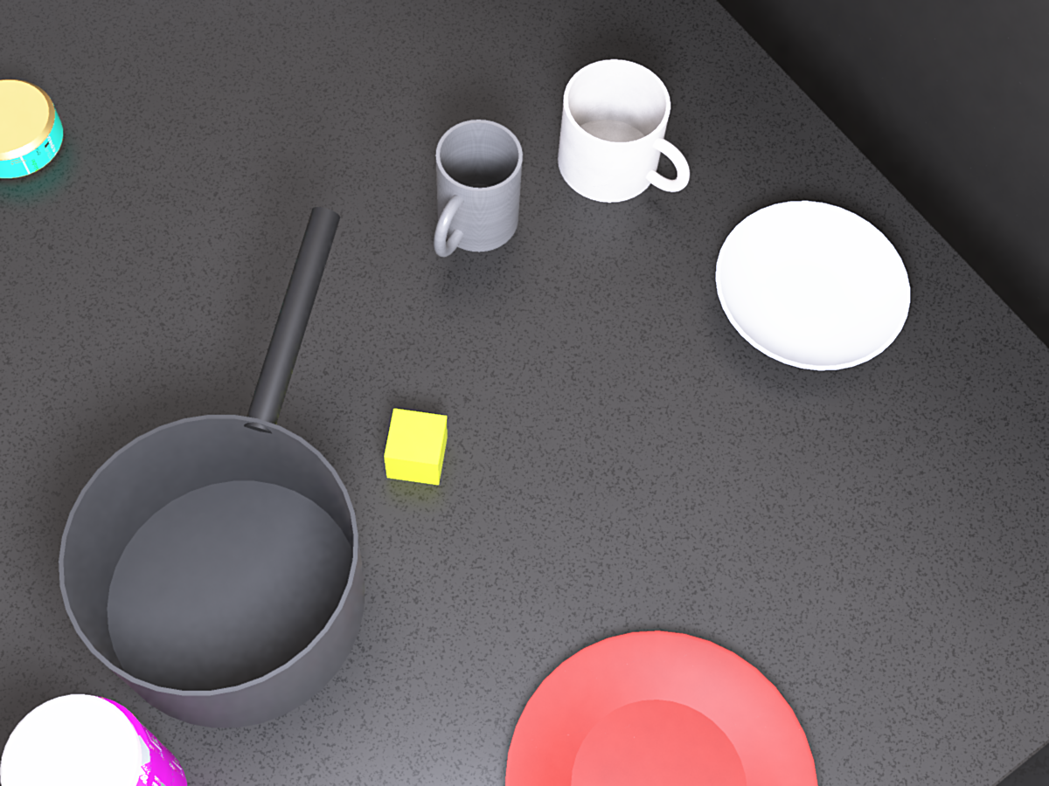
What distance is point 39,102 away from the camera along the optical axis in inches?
45.90

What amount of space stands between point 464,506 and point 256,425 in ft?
0.613

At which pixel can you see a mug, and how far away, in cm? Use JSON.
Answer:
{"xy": [617, 117], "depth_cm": 121.6}

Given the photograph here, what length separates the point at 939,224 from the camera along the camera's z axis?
4.691 ft

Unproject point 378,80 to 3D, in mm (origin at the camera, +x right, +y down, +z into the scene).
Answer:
(-133, -285, 1234)

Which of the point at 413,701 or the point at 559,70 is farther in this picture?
the point at 559,70

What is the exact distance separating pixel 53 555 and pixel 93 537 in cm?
8.3

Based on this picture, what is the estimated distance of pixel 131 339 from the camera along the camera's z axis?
111.0 centimetres

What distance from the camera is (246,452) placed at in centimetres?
100.9

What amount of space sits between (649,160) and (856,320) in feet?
0.725

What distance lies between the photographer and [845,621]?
3.384ft

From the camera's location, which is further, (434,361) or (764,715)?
(434,361)

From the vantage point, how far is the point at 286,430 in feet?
3.136

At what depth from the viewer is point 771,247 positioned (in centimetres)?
116.3

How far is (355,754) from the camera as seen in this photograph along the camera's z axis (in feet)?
3.195

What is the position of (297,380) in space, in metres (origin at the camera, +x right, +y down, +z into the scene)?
(-0.184, -0.010, 1.100)

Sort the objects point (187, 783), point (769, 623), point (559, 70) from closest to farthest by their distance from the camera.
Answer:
1. point (187, 783)
2. point (769, 623)
3. point (559, 70)

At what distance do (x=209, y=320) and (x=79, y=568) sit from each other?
0.260 meters
